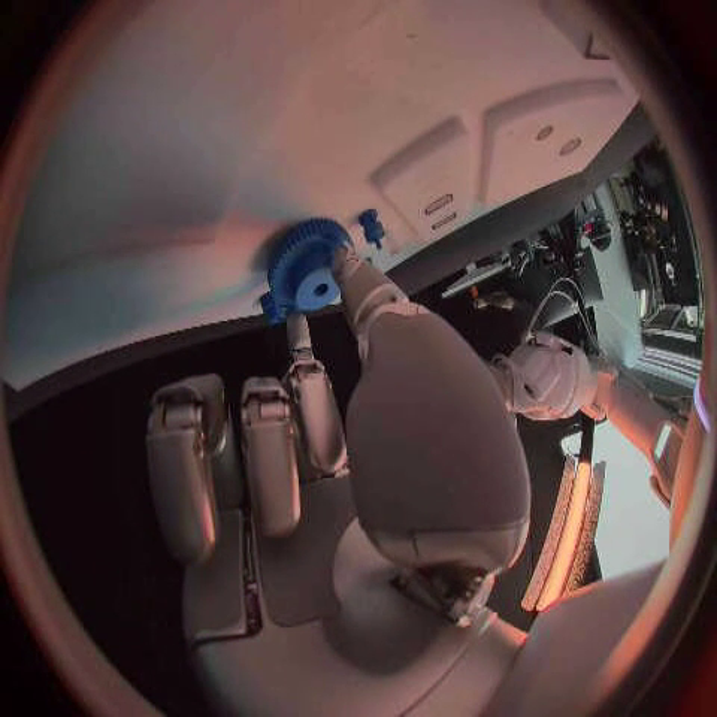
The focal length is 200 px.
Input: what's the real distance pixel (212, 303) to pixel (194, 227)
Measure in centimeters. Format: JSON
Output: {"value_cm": 8}
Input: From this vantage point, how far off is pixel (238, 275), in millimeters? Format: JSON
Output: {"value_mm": 119}
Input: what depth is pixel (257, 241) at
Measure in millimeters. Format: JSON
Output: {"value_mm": 98}
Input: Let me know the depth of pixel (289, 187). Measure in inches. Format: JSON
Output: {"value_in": 3}
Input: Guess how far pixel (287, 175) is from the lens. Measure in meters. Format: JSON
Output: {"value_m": 0.07}
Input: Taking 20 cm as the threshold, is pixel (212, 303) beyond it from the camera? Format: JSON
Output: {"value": false}
